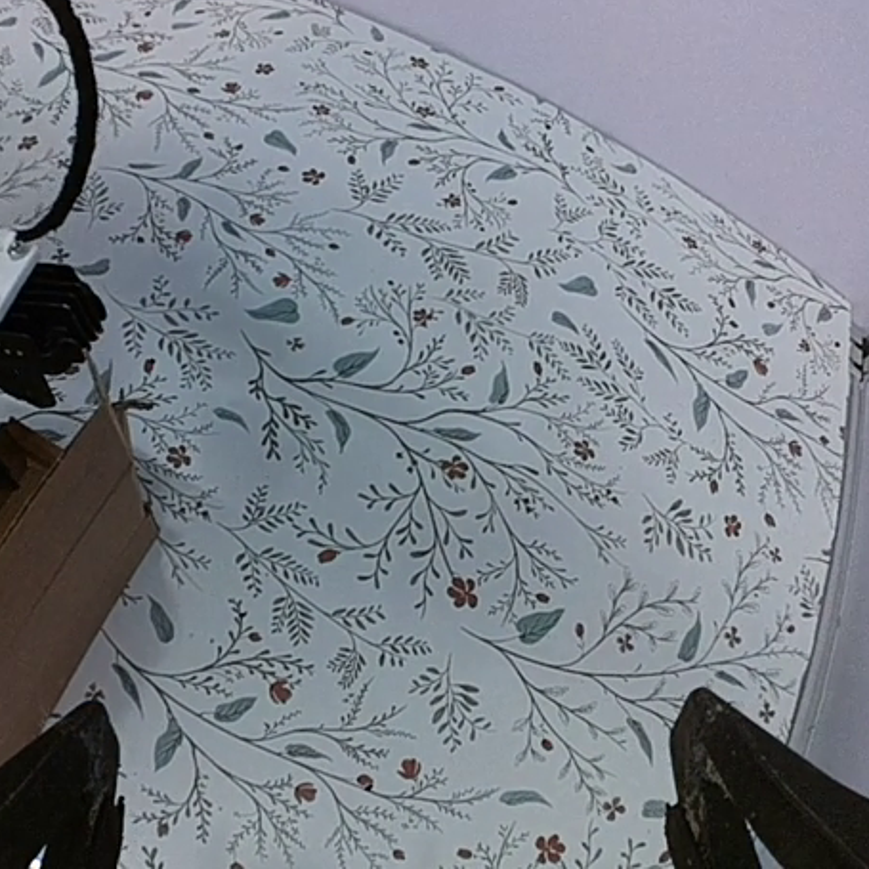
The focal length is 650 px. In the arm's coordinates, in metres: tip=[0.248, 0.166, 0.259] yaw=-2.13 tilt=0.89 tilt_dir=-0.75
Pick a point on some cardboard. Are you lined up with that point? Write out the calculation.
Cardboard: pixel (12, 583)
Where the gripper would land if lowered vertically: (284, 705)
Error right in the image ≈ -0.101 m
Error up in the image ≈ 0.035 m
Image right, in the arm's axes = (cos(yaw), sin(yaw)) = (cos(-2.13), sin(-2.13)) = (-0.531, -0.848)
Image up, in the arm's axes = (-sin(yaw), cos(yaw)) = (0.848, -0.531)
Move = error right * image right + error up * image up = -0.101 * (-0.531, -0.848) + 0.035 * (0.848, -0.531) = (0.083, 0.067) m
Target = tip + move = (0.248, 0.166) + (0.083, 0.067) = (0.331, 0.233) m
Distance to move = sqrt(0.083^2 + 0.067^2) = 0.107 m
Lined up (within 0.02 m)? 0.107 >= 0.02, so no
